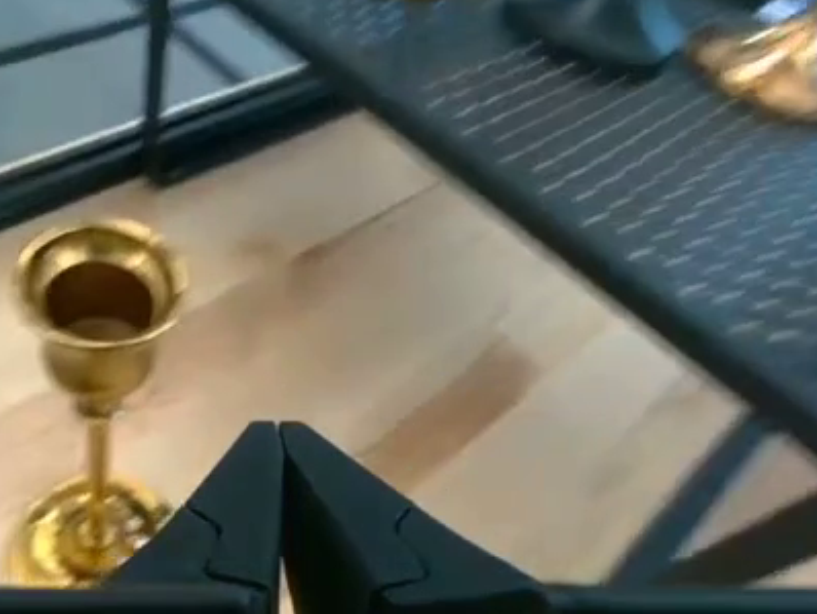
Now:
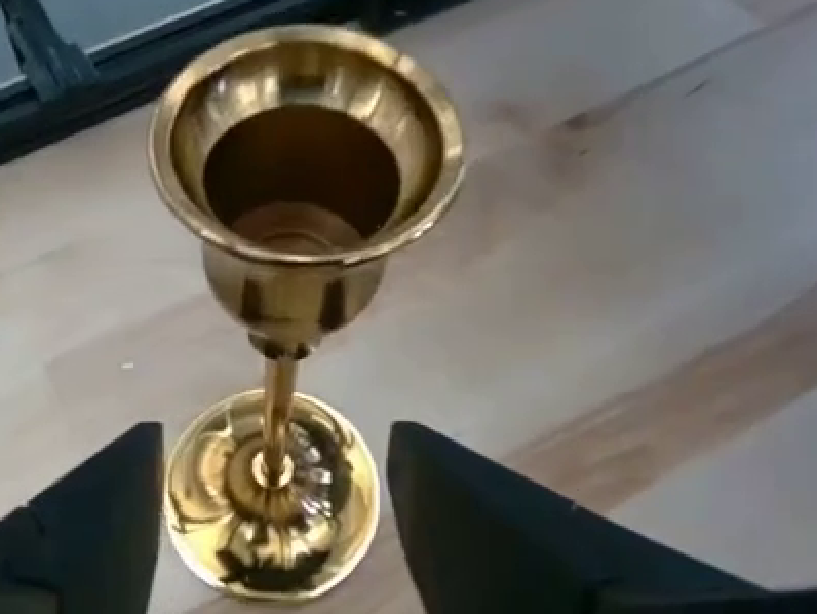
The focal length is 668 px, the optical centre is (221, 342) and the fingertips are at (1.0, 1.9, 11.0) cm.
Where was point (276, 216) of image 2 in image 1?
[88, 325]
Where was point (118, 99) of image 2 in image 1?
out of view
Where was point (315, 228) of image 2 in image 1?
[111, 333]
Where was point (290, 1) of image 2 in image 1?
[90, 162]
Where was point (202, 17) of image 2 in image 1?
[18, 173]
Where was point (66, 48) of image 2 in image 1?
out of view
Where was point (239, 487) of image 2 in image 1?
[71, 553]
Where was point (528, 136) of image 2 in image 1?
[275, 266]
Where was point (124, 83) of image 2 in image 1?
out of view
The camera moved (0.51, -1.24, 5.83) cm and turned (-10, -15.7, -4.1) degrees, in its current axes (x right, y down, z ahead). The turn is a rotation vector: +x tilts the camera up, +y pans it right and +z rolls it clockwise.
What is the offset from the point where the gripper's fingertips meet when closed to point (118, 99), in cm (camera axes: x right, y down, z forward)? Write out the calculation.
In image 1: out of view, so can't triangulate
Estimated depth ≈ 29.6 cm
Right of the camera = (x − centre x) × depth ÷ focal length = (118 − 221) × 29.6 ÷ 668 = -4.6 cm
Down from the camera = (y − centre y) × depth ÷ focal length = (99 − 342) × 29.6 ÷ 668 = -10.8 cm
From the fingertips = (right, down, depth) − fingertips = (-4.6, -10.8, 29.6) − (1.0, 1.9, 11.0) = (-5.6, -12.7, 18.6) cm
Between the fingers? no
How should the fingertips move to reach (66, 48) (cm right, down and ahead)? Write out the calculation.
In image 1: out of view, so can't triangulate
Estimated depth ≈ 29.2 cm
Right of the camera ≈ -6.8 cm
Down from the camera ≈ -13.0 cm
From the fingertips = (right, down, depth) − fingertips = (-6.8, -13.0, 29.2) − (1.0, 1.9, 11.0) = (-7.8, -14.9, 18.2) cm
Between the fingers? no
